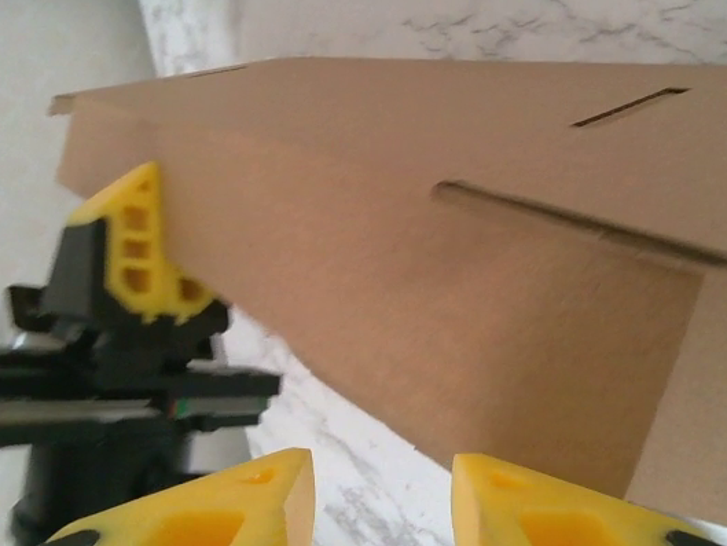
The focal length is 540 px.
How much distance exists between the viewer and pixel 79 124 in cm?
28.6

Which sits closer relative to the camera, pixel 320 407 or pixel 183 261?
pixel 183 261

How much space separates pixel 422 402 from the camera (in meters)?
0.11

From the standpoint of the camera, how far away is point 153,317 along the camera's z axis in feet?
0.62

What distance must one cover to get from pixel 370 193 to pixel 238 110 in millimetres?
99

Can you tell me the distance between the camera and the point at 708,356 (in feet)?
0.26

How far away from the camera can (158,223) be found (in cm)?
20.0

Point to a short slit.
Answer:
(628, 105)

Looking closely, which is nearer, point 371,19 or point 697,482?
point 697,482

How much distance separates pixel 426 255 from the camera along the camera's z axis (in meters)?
0.11

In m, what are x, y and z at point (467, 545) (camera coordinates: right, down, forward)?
(0.016, 0.040, 0.079)

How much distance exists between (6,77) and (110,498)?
0.57 m

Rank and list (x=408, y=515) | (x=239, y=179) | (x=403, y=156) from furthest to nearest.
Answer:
(x=408, y=515) → (x=239, y=179) → (x=403, y=156)

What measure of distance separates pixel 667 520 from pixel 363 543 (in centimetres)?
50.4

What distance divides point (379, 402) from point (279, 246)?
0.05m

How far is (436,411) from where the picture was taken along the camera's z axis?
0.11 m

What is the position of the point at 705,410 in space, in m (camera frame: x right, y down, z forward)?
(0.052, 0.021, 0.080)

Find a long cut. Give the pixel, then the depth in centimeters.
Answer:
[564,215], 9.3 centimeters

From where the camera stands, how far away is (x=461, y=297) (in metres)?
0.10
